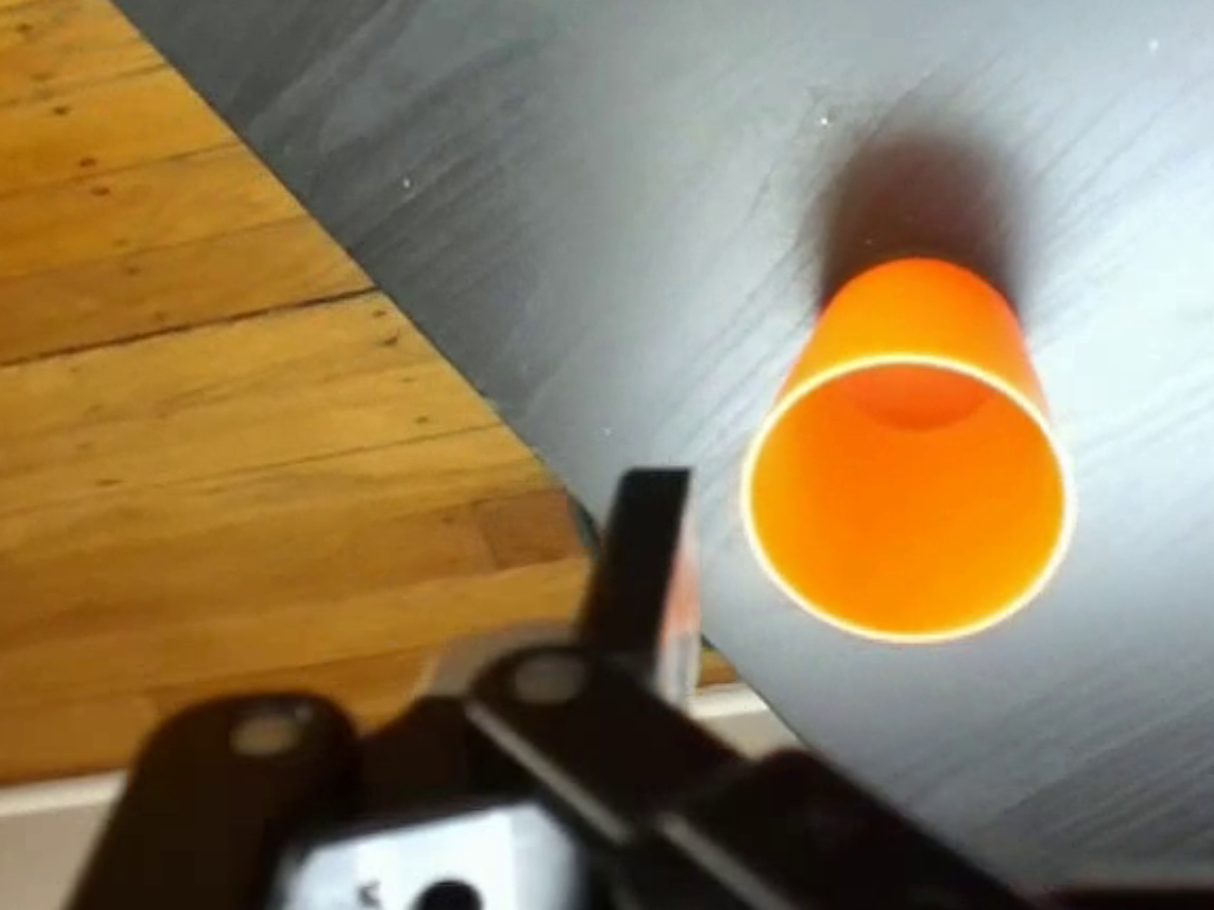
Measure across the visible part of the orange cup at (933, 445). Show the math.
Actual size ≈ 9.3 cm
Edges: (839, 628), (1008, 303)
Apparent size = √((1008 - 839)² + (628 - 303)²) = 366 px
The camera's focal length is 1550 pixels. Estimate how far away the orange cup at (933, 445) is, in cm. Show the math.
Depth = focal length × actual size / apparent size = 1550 × 9.3 / 366 = 39.4 cm
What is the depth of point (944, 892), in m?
0.086
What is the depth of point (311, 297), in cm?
97.1
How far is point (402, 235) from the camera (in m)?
0.432
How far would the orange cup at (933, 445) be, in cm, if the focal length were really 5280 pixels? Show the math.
Depth = focal length × actual size / apparent size = 5280 × 9.3 / 366 = 134.2 cm
